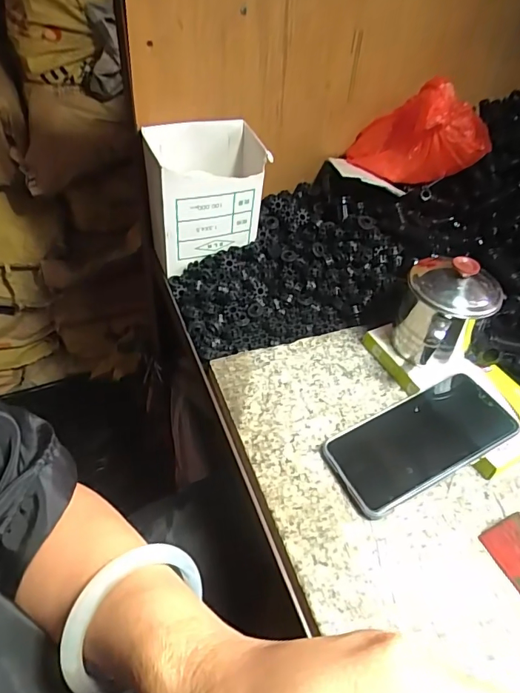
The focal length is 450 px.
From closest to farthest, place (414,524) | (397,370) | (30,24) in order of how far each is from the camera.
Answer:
1. (414,524)
2. (397,370)
3. (30,24)

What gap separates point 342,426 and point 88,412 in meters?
0.95

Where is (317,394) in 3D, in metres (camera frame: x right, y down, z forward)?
(0.055, 0.047, 0.438)

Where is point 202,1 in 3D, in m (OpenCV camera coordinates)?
(-0.051, -0.309, 0.406)

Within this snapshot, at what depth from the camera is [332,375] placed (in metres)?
0.46

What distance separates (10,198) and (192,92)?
602 mm

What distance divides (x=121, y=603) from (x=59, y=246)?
91.6cm

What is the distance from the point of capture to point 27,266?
3.266 feet

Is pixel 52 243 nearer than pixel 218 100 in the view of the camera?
No

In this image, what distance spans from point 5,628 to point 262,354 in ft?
1.03

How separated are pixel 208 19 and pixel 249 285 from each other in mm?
259

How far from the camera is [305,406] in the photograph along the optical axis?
0.43m

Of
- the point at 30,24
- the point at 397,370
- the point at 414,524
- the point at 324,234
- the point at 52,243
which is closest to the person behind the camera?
the point at 414,524

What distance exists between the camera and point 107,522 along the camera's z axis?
25.5 cm

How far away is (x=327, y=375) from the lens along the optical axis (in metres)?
0.46

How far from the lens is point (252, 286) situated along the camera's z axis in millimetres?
529

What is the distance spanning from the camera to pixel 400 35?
52.0cm

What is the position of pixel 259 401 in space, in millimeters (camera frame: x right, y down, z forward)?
(0, 52, 427)

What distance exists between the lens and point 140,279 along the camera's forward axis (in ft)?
3.71

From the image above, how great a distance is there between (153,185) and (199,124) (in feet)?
0.32

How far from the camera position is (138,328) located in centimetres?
130.4

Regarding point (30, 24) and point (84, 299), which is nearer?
point (30, 24)
